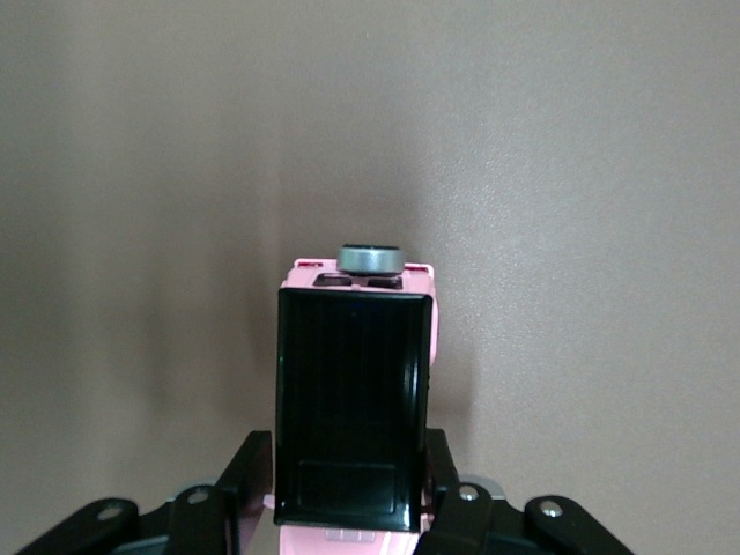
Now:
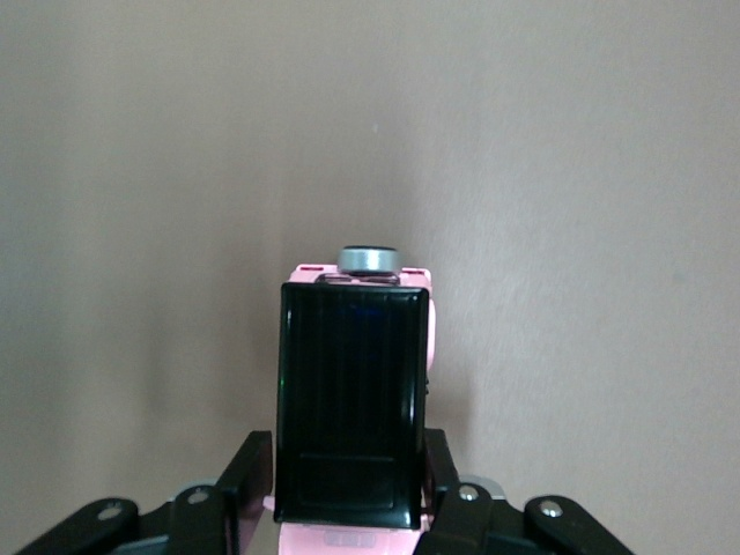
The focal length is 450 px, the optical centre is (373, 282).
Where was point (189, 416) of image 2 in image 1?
[188, 37]
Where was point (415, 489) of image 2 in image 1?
on the gripper
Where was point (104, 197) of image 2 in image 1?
out of view
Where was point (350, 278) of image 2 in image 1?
moved
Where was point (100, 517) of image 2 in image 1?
on the gripper
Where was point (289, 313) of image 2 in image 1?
moved
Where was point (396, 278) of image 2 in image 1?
moved
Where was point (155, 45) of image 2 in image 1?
out of view
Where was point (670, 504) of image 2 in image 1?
[715, 118]
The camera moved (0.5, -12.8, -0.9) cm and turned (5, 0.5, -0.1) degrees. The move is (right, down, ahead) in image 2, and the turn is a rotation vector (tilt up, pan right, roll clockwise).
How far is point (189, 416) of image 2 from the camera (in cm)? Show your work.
Same point in image 1: (188, 37)
Lens distortion: small
Corrected for the turn = (188, 37) rotated by (-5, -0.5, 0.1) degrees = (192, 85)
Shift in y = 85 − 416 = -331 px
Pixels from centre = 85 − 282 = -197 px
Depth = (focal length × move down − pixels from centre × move ahead) ÷ shift = (450 × (-12.8) − (-197) × (-0.9)) ÷ (-331) = (-5760 − 177.3) ÷ (-331) = -5937.3 ÷ (-331) = 17.9 cm
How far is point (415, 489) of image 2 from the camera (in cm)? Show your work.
Same point in image 1: it moves with the camera, so can't triangulate
Depth ≈ 12.0 cm
